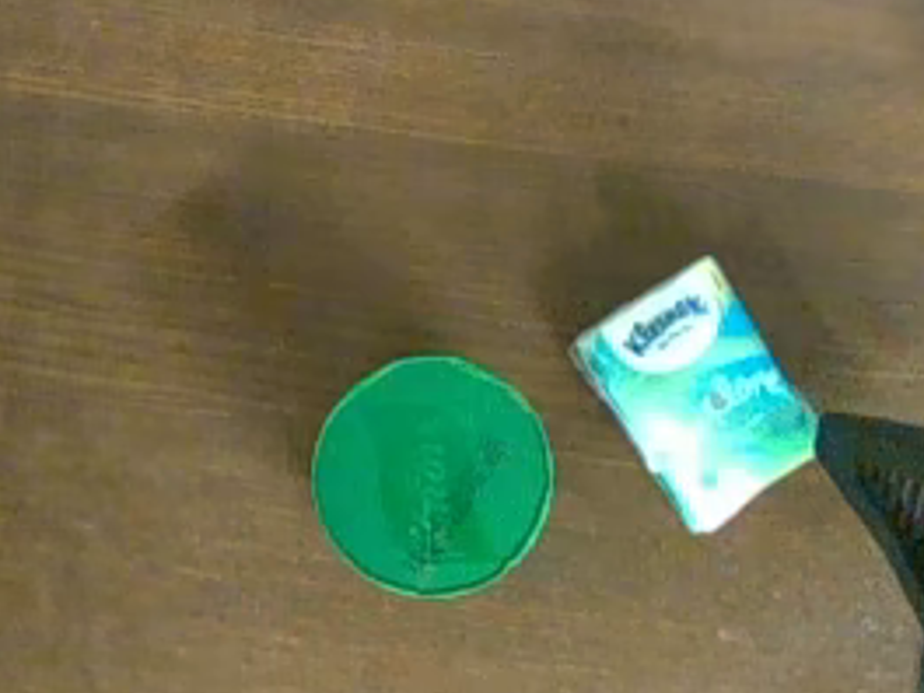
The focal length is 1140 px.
- If I put my fingers on the left side of the teal packet near (677, 362), from the camera's view, are they between the teal packet near (677, 362) and the green-lidded jar?
- Yes
- If the picture were mirrored horizontally, on which side of the teal packet near (677, 362) would the green-lidded jar show up, right or left?
- Right
